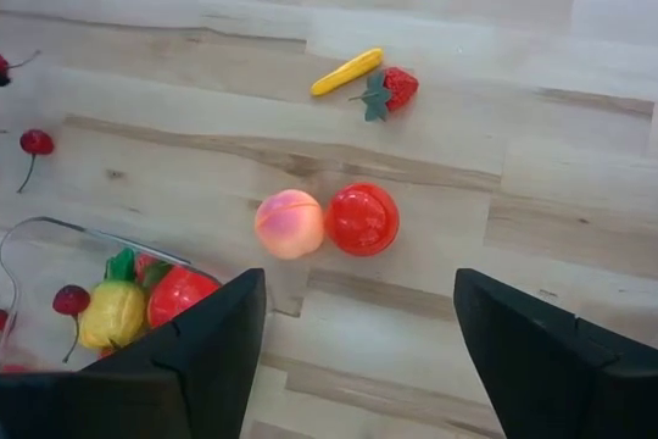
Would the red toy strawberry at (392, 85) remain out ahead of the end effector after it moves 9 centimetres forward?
yes
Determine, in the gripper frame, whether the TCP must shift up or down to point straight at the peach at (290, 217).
In the tool frame, the vertical direction toward the peach at (290, 217) is down.
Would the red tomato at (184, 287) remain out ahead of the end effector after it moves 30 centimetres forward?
no
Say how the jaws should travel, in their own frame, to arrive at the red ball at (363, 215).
The TCP reaches the red ball at (363, 215) after a tool-frame translation of 1.1 centimetres right, 4.2 centimetres down and 17.0 centimetres forward.
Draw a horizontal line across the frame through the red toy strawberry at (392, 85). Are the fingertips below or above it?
In the frame, the fingertips are below the red toy strawberry at (392, 85).
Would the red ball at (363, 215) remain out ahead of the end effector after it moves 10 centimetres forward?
yes
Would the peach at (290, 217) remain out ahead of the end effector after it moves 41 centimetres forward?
no
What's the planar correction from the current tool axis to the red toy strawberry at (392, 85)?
You'd move 3.4 centimetres right and 4.3 centimetres up.
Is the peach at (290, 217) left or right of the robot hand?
For the peach at (290, 217), it's left.
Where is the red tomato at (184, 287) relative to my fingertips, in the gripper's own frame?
It's 11.9 centimetres left, 9.4 centimetres down and 15.8 centimetres forward in the gripper's frame.
